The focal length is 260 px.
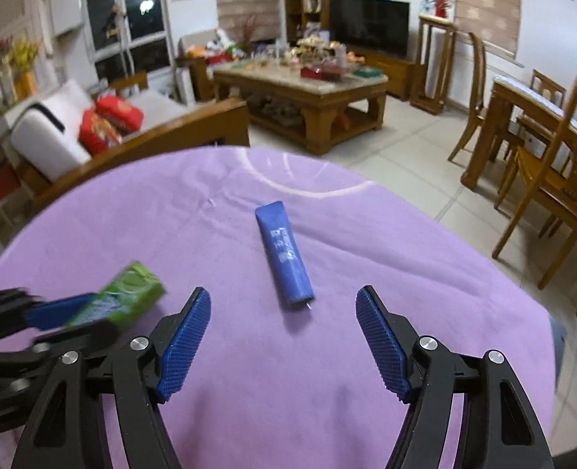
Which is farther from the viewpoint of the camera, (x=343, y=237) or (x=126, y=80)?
(x=126, y=80)

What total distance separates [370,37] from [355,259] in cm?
338.2

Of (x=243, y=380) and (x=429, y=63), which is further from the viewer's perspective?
(x=429, y=63)

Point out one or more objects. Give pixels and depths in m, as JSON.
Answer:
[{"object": "wooden coffee table", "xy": [300, 88], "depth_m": 1.367}, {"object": "blue tube", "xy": [284, 257], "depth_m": 0.186}]

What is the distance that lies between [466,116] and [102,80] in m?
4.412

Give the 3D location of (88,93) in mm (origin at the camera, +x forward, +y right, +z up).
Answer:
(1956, -2282, 1612)

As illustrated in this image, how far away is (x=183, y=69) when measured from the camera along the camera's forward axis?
230.8 centimetres

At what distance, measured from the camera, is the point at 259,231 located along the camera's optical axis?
0.215 m

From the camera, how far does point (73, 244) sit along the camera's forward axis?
0.200 metres

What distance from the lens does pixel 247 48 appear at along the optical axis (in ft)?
8.560

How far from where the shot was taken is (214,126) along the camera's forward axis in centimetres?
77.6

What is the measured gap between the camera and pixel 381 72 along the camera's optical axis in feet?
5.112

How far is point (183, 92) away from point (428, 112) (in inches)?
108.24

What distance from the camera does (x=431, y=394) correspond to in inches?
2.21

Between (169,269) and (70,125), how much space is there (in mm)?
1054

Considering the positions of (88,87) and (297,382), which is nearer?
(297,382)

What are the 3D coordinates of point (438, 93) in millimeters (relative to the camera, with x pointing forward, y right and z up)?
(2219, 1701, 1565)

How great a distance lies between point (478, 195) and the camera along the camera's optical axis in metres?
1.371
